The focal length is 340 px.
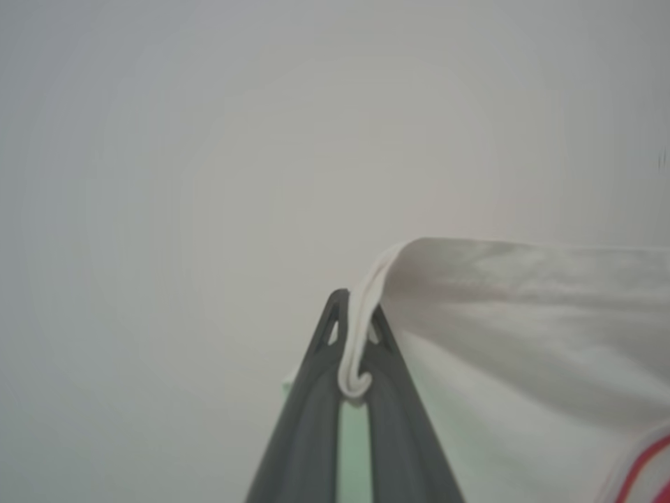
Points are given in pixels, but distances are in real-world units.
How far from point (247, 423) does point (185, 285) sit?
15.6 centimetres

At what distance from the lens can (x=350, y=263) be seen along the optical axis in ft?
1.099

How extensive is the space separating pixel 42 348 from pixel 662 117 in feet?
2.307

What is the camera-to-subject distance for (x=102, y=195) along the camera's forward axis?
0.380m

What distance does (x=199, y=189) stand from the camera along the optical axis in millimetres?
369

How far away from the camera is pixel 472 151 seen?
33.6 centimetres

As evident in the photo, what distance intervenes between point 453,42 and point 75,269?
1.517ft

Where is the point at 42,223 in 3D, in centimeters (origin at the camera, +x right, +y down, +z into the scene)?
(-31.5, -3.0, 37.9)

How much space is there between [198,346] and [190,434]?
97mm

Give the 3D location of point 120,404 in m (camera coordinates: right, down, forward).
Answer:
(-0.231, 0.165, 0.369)

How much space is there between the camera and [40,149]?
1.257 ft

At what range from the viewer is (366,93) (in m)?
0.347

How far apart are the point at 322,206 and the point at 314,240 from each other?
0.035m

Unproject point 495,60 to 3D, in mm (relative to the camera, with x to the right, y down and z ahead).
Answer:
(163, -195, 342)

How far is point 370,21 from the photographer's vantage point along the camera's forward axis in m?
0.355

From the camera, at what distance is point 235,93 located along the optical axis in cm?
37.0

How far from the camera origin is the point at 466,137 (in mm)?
338

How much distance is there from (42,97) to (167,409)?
14.40 inches
